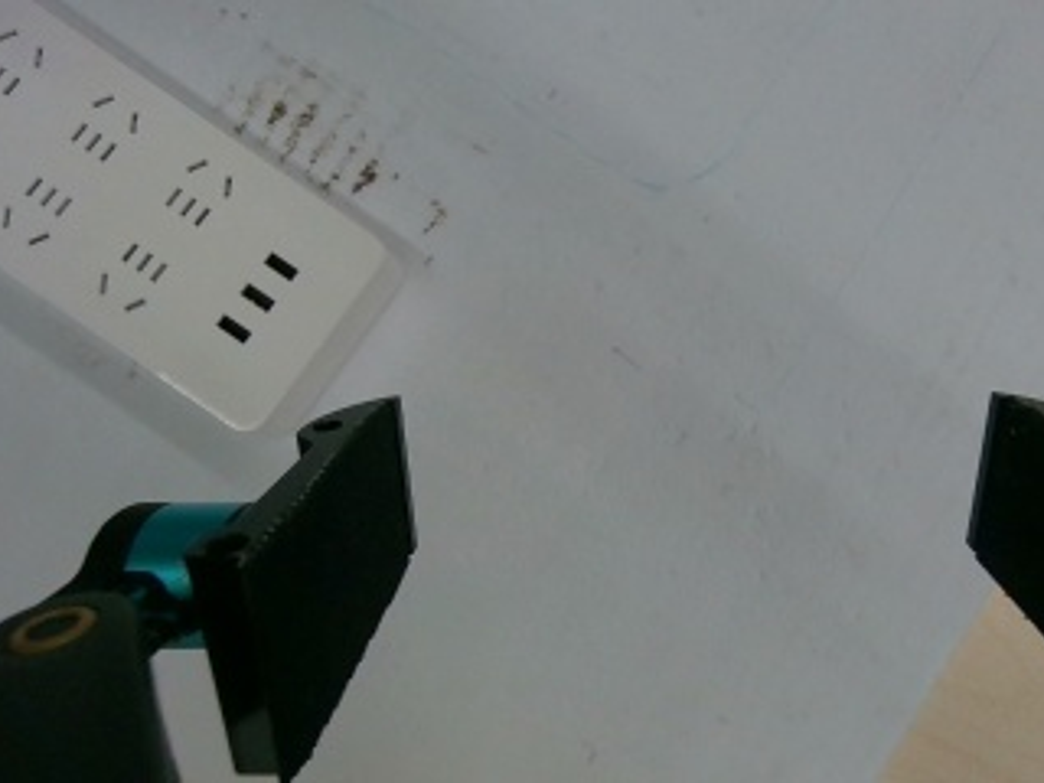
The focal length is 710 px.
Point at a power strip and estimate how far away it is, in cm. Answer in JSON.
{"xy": [96, 187], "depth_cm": 25.0}
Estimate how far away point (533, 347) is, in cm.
28.5
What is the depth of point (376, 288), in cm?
26.4
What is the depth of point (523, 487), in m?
0.280
